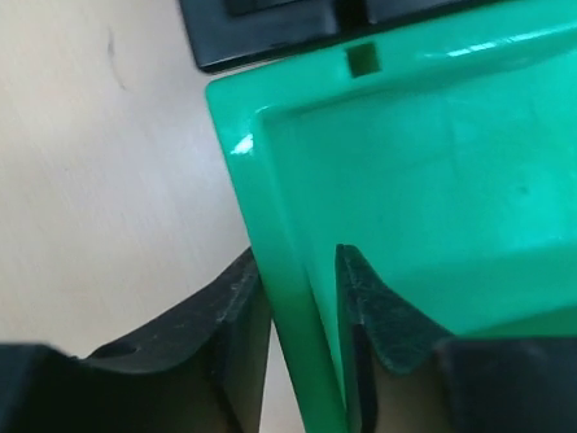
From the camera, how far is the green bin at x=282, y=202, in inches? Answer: 4.7 in
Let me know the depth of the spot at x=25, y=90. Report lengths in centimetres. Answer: 19.0 cm
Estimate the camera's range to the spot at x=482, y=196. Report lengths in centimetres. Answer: 18.3 cm
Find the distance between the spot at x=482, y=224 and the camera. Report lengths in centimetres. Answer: 18.5 cm
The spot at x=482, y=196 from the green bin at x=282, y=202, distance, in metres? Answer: 0.097 m
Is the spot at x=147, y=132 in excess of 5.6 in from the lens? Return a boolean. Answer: True
